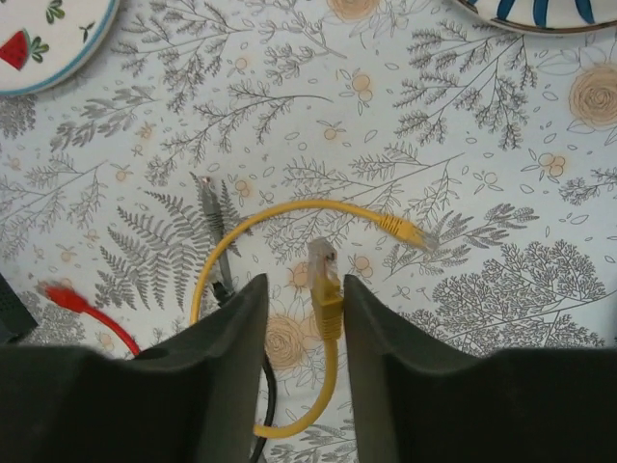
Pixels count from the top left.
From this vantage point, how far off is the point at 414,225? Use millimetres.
270 millimetres
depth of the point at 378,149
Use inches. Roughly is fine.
11 inches
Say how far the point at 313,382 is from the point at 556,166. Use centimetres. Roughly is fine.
23 centimetres
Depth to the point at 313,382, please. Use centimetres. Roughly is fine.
29 centimetres
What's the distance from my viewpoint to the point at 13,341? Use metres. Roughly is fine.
0.33 metres
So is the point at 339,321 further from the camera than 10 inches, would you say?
No
